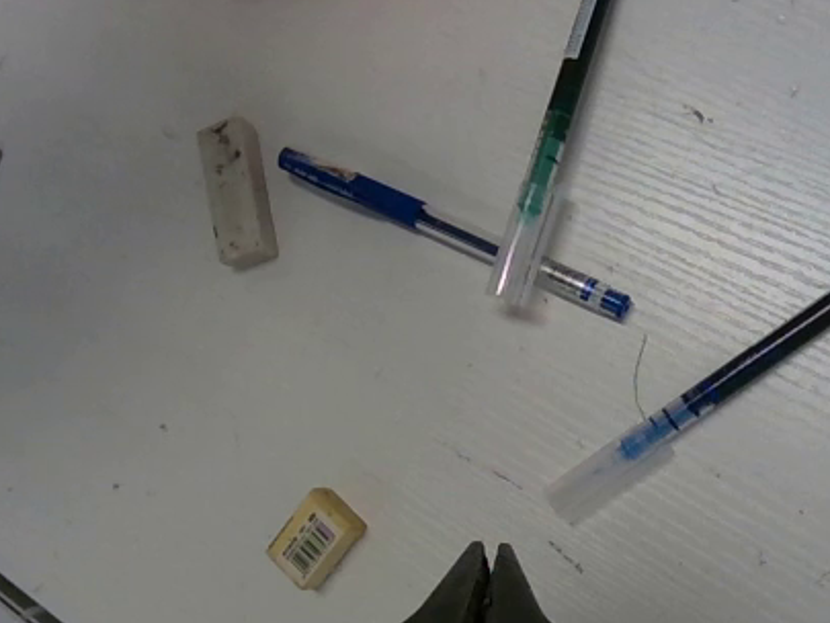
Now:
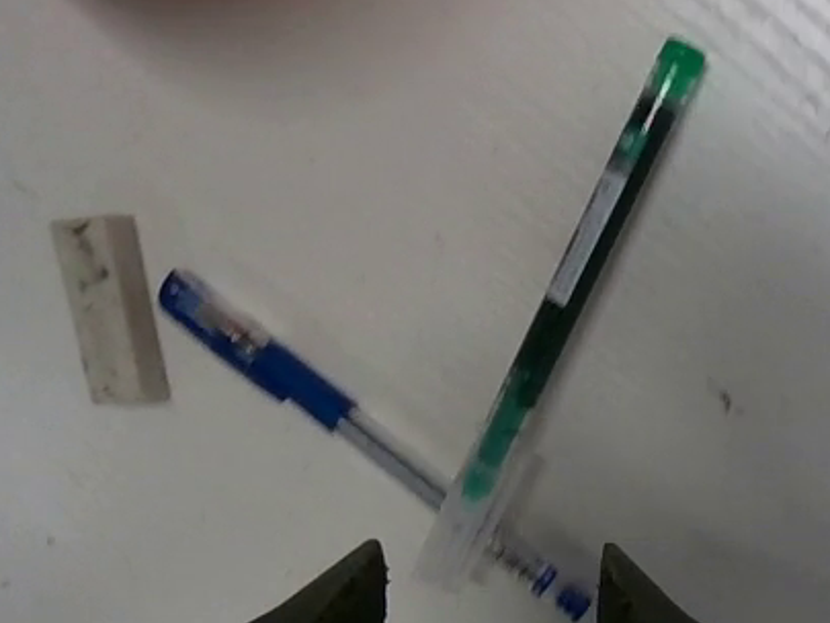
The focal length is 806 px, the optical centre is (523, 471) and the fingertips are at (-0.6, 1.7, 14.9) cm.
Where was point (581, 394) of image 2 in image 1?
[596, 142]
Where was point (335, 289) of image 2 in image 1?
[407, 128]
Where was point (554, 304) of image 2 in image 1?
[569, 59]
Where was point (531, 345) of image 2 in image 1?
[558, 93]
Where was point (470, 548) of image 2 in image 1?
[529, 261]
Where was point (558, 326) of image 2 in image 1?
[574, 75]
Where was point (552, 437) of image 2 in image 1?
[578, 184]
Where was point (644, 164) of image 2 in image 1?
out of view
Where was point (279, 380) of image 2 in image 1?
[367, 195]
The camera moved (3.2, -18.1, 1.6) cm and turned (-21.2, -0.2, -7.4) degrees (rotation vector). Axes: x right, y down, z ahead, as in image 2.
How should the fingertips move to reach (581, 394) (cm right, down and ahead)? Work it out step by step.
In image 1: (596, 142)
Lens distortion: small
Without the rotation = (596, 142) rotated by (21.2, 0.2, 7.4) degrees = (695, -273)
Disparity in y = -273 − 394 = -667 px
Pixels from centre = -273 − 471 = -744 px
Depth = (focal length × move down − pixels from centre × move ahead) / disparity = (806 × (-18.1) − (-744) × 1.6) / (-667) = (-14588.6 − (-1190.4)) / (-667) = -13398.2 / (-667) = 20.1 cm
Right of the camera = (x − centre x) × depth / focal length = (581 − 523) × 20.1 / 806 = 1.4 cm
Down from the camera = (y − centre y) × depth / focal length = (394 − 471) × 20.1 / 806 = -1.9 cm
From the fingertips = (right, down, depth) − fingertips = (1.4, -1.9, 20.1) − (-0.6, 1.7, 14.9) = (2.0, -3.6, 5.2) cm
Would the fingertips close on that exact spot? no
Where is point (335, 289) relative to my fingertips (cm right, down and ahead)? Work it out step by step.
In image 1: (407, 128)
Lens distortion: small
Without the rotation = (407, 128) rotated by (21.2, 0.2, 7.4) degrees = (458, -331)
Disparity in y = -331 − 289 = -620 px
Pixels from centre = -331 − 471 = -802 px
Depth = (focal length × move down − pixels from centre × move ahead) / disparity = (806 × (-18.1) − (-802) × 1.6) / (-620) = (-14588.6 − (-1283.2)) / (-620) = -13305.4 / (-620) = 21.5 cm
Right of the camera = (x − centre x) × depth / focal length = (335 − 523) × 21.5 / 806 = -5.0 cm
Down from the camera = (y − centre y) × depth / focal length = (289 − 471) × 21.5 / 806 = -4.9 cm
From the fingertips = (right, down, depth) − fingertips = (-5.0, -4.9, 21.5) − (-0.6, 1.7, 14.9) = (-4.4, -6.6, 6.6) cm
Would the fingertips close on that exact spot? no
